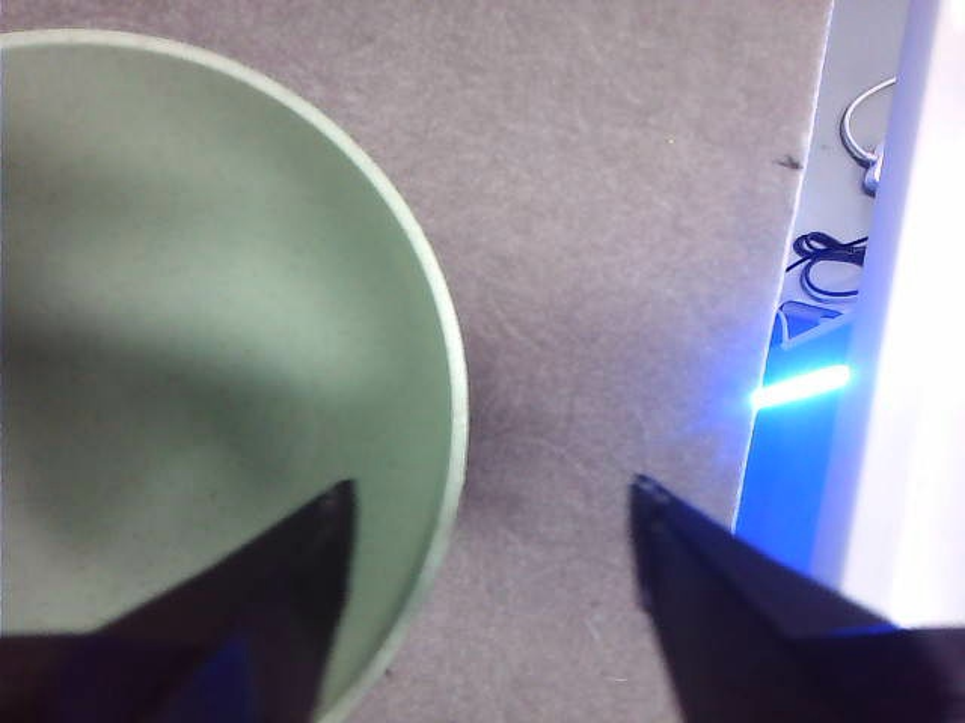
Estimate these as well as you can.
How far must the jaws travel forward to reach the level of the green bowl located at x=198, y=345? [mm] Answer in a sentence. Looking down the gripper's axis, the fingertips are behind the green bowl located at x=198, y=345 by 92 mm.
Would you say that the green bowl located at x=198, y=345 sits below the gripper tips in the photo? No.
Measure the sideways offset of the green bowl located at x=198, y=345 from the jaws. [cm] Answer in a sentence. In the left-right direction, the green bowl located at x=198, y=345 is displaced from the claw by 9.4 cm to the left.
